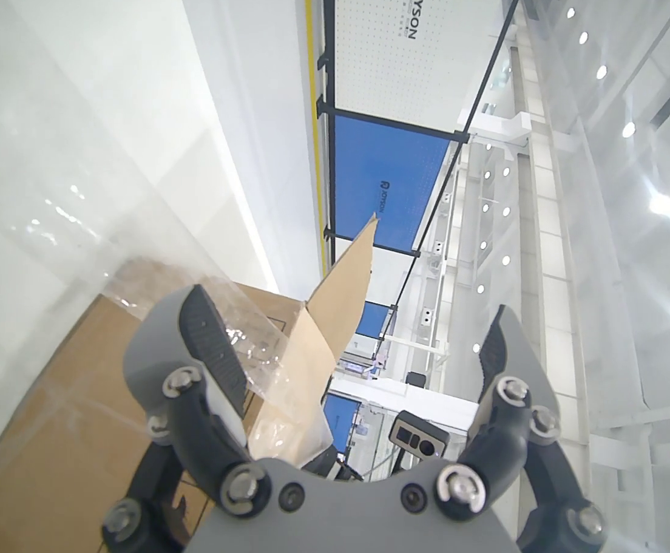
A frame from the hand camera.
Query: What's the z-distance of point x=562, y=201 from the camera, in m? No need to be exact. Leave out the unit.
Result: 4.71
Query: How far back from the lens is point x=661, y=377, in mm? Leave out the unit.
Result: 2933
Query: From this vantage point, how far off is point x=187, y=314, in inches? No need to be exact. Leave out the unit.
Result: 4
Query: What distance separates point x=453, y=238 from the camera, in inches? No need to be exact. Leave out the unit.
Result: 258
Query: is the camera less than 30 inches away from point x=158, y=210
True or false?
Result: True.
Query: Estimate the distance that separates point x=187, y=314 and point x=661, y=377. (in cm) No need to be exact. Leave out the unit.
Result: 505
